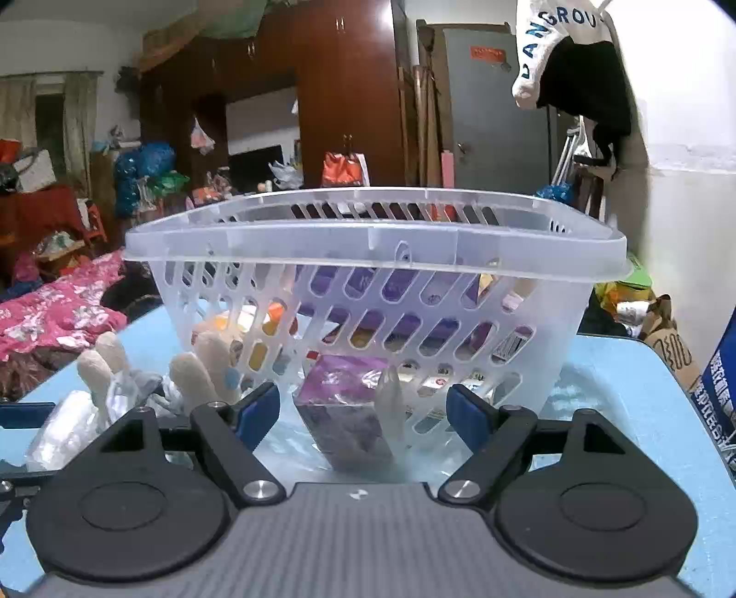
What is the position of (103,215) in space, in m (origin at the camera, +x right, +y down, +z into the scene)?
(-2.637, -0.948, 2.624)

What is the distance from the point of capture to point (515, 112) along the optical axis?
205.2 centimetres

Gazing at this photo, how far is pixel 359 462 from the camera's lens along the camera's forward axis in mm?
142

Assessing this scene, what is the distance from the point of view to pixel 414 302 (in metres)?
0.131

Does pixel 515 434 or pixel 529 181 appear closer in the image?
pixel 515 434

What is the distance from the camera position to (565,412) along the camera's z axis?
20.3cm

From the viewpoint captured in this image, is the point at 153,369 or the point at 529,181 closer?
the point at 153,369

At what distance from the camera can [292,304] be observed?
147 mm

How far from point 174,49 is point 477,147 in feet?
9.654

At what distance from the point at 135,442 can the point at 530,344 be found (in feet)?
0.476

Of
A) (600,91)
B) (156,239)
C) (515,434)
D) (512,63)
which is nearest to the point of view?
(515,434)

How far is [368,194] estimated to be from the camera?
0.298 m

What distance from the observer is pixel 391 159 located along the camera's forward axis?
2198mm

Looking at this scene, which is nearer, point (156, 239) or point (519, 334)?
point (519, 334)

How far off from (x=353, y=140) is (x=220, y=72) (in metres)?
1.419

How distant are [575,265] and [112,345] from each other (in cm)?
24.1

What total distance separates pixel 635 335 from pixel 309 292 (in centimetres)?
102.2

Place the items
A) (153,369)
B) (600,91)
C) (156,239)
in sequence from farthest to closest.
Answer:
(600,91)
(153,369)
(156,239)

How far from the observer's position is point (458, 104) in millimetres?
2143

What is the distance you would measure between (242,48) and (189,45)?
68.1 cm

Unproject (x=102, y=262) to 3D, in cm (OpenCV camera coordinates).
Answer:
(-161.0, -28.6, 164.1)

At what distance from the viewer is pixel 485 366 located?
0.454 feet

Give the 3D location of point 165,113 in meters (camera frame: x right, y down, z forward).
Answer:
(-1.922, -1.883, 2.508)
